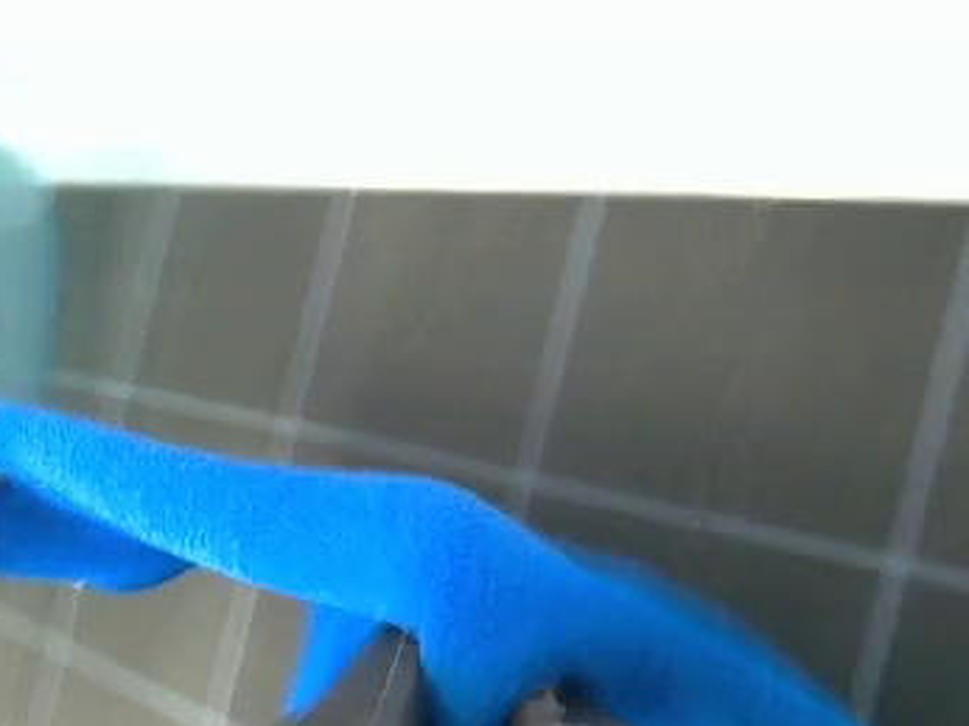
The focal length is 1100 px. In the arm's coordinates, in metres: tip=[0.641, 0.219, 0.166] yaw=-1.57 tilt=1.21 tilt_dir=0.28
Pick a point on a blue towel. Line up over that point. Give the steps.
Blue towel: at (511, 609)
Going straight down, the gripper lands at: (818, 699)
Error right in the image ≈ 0.022 m (as if seen from straight overhead; perspective puts the point's pixel left of the landing spot)
Error up in the image ≈ 0.000 m
Image right, in the arm's axes = (cos(yaw), sin(yaw)) = (cos(-1.57), sin(-1.57)) = (0.001, -1.000)
Image up, in the arm's axes = (-sin(yaw), cos(yaw)) = (1.000, 0.001)
Move = error right × image right + error up × image up = 0.022 × (0.001, -1.000) + 0.000 × (1.000, 0.001) = (0.000, -0.022) m
Goal = tip + move = (0.641, 0.219) + (0.000, -0.022) = (0.641, 0.197) m
Distance to move = √(0.000² + (-0.022)²) = 0.022 m
Lined up before moving (within 0.02 m)? 0.022 ≥ 0.02, so no
